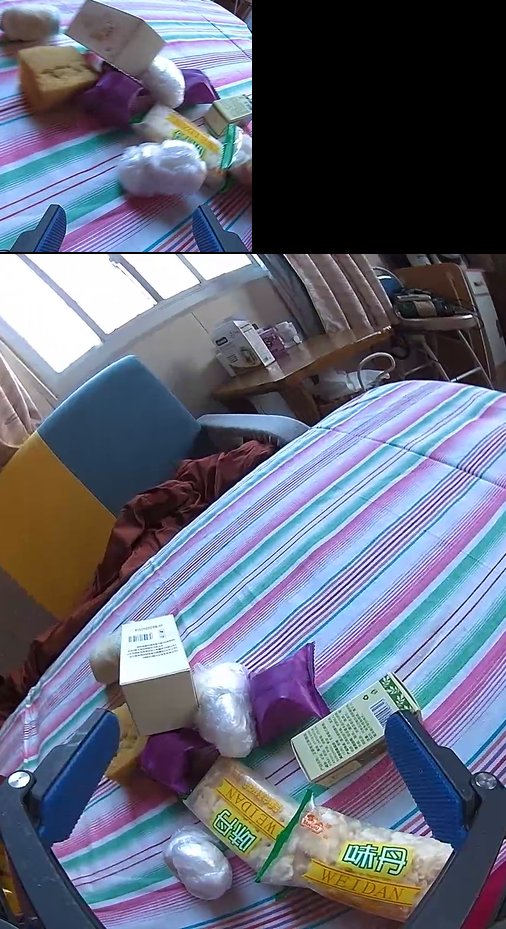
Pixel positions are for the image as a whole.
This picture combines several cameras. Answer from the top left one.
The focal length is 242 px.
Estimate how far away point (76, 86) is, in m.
0.204
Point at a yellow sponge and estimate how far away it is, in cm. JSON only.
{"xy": [52, 77], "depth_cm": 19.6}
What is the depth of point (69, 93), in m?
0.203
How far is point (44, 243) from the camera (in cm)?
8.4
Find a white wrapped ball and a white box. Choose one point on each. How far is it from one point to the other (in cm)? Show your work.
White wrapped ball: pixel (160, 168), depth ≈ 17.4 cm
White box: pixel (115, 38), depth ≈ 21.0 cm
Difference in the image plane ≈ 12.1 cm
Depth difference = 21.0 - 17.4 = 3.6 cm
Distance = sqrt(difference in the image plane^2 + depth difference^2) = sqrt(12.1^2 + 3.6^2) = 12.6 cm
